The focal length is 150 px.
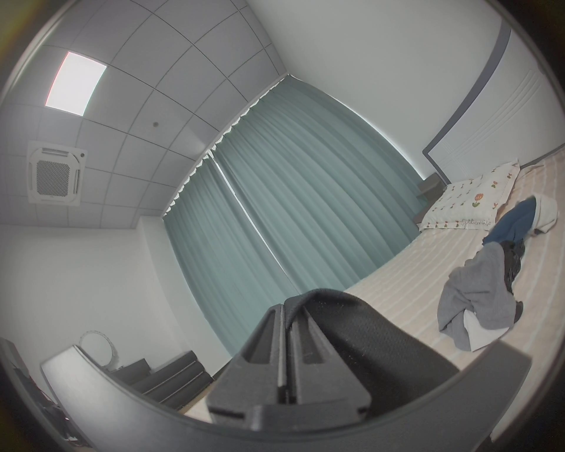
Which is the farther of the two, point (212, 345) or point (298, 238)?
point (212, 345)

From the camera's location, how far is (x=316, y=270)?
4.844 feet

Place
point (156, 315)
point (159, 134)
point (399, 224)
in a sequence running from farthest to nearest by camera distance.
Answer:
1. point (156, 315)
2. point (159, 134)
3. point (399, 224)

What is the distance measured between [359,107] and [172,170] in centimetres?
262.4

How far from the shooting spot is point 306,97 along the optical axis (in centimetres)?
154.7

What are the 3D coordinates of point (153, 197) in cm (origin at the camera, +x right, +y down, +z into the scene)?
(-216.7, -48.5, 207.0)

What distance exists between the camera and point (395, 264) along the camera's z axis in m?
0.83

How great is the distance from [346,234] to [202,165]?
226.3 centimetres

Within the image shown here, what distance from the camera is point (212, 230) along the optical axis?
6.549 ft

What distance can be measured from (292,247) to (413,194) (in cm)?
133.0

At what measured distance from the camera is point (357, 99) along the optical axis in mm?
1114

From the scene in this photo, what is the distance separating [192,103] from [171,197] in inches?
65.31

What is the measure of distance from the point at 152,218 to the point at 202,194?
1.30 metres

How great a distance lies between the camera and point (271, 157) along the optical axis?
1692 mm

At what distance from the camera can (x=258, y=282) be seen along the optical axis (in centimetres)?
170.7

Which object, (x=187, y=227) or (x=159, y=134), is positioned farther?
(x=187, y=227)

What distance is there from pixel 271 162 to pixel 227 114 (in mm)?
1069

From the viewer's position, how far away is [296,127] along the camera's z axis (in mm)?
1591

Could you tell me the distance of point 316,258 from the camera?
1.48 m

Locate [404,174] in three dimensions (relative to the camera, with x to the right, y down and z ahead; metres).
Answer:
(1.193, -0.502, 1.187)

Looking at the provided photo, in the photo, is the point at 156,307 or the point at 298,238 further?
the point at 156,307

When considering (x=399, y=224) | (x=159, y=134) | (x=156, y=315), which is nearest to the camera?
(x=399, y=224)

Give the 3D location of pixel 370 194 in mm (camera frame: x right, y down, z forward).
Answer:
(845, -304, 1306)
